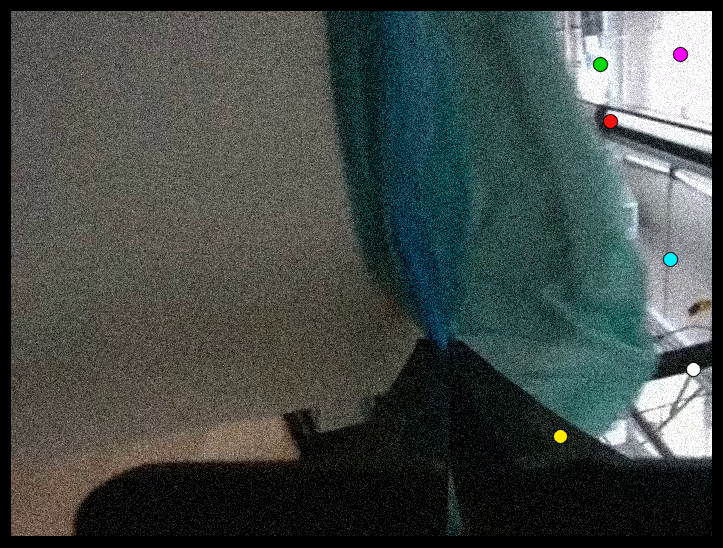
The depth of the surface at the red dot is 2.76 m.
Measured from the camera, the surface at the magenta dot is 2.95 m away.
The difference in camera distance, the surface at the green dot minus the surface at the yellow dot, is 3.58 m.
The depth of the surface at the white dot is 0.75 m.
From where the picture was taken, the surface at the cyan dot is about 3.65 m away.
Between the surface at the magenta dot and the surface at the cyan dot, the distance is 1.58 m.
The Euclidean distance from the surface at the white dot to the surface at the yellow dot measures 0.89 m.
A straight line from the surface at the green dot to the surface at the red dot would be 1.23 m long.
